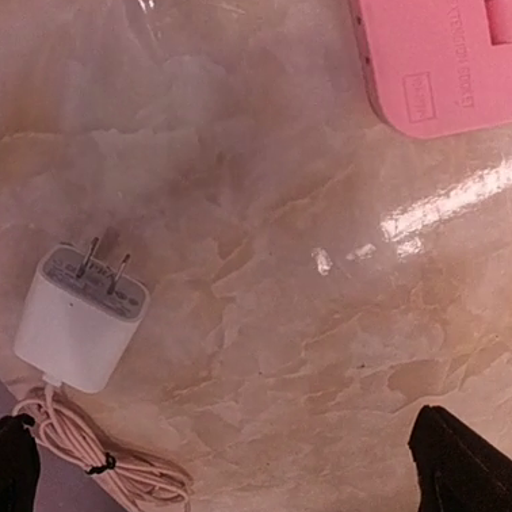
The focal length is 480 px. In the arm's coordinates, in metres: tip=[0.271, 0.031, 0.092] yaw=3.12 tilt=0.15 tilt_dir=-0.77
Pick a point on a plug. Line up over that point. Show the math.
Plug: at (86, 309)
Going straight down, the gripper lands at: (245, 262)
Gap right in the image ≈ -0.053 m
Gap up in the image ≈ -0.007 m
Image right, in the arm's axes = (cos(yaw), sin(yaw)) = (cos(3.12), sin(3.12)) = (-1.000, 0.022)
Image up, in the arm's axes = (-sin(yaw), cos(yaw)) = (-0.022, -1.000)
Move = gap right × image right + gap up × image up = -0.053 × (-1.000, 0.022) + (-0.007) × (-0.022, -1.000) = (0.053, 0.006) m
Target = tip + move = (0.271, 0.031) + (0.053, 0.006) = (0.324, 0.037) m
Distance to move = √(0.053² + 0.006²) = 0.053 m
Already lined up (within 0.02 m)? 0.053 ≥ 0.02, so no
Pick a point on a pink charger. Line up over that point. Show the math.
Pink charger: at (440, 4)
Going straight down, the gripper lands at: (245, 262)
Gap right in the image ≈ 0.060 m
Gap up in the image ≈ 0.092 m
Image right, in the arm's axes = (cos(yaw), sin(yaw)) = (cos(3.12), sin(3.12)) = (-1.000, 0.022)
Image up, in the arm's axes = (-sin(yaw), cos(yaw)) = (-0.022, -1.000)
Move = gap right × image right + gap up × image up = 0.060 × (-1.000, 0.022) + 0.092 × (-0.022, -1.000) = (-0.062, -0.091) m
Target = tip + move = (0.271, 0.031) + (-0.062, -0.091) = (0.209, -0.060) m
Distance to move = √((-0.062)² + (-0.091)²) = 0.110 m
Already lined up (within 0.02 m)? 0.110 ≥ 0.02, so no
